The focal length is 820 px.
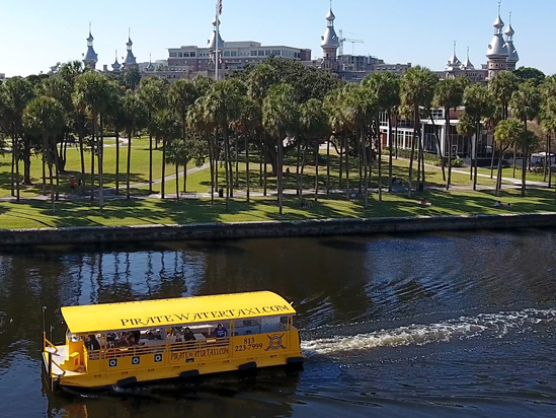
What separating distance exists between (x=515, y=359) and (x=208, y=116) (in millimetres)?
42386

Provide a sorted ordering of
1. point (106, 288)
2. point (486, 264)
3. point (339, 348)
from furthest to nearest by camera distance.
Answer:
point (486, 264)
point (106, 288)
point (339, 348)

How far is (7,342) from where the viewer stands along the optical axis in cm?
4166

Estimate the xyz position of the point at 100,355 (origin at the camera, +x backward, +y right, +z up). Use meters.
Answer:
(-36.12, -7.92, -6.55)

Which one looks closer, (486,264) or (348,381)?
(348,381)

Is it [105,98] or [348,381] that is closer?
[348,381]

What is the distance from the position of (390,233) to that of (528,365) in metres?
36.3

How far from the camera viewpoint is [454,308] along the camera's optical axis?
163 feet

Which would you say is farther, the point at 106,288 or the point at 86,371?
the point at 106,288

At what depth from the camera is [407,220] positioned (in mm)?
77539

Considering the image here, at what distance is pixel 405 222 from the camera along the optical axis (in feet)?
254

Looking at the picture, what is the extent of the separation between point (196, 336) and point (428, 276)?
24.7m

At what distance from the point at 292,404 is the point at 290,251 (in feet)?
103

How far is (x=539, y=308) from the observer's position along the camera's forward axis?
50.3m

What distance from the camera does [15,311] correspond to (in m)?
46.9

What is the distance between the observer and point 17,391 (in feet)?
116

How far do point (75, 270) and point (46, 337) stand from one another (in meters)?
15.9

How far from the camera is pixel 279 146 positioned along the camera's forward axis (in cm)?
7786

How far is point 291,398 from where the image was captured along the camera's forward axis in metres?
36.3

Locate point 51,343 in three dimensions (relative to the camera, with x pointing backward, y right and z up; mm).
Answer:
(-38311, -10798, -6402)

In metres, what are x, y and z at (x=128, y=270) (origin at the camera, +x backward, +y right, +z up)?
(-59.17, -10.94, -4.48)

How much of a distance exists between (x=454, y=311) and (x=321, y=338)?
9911 mm

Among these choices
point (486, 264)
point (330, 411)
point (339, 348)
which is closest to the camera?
point (330, 411)
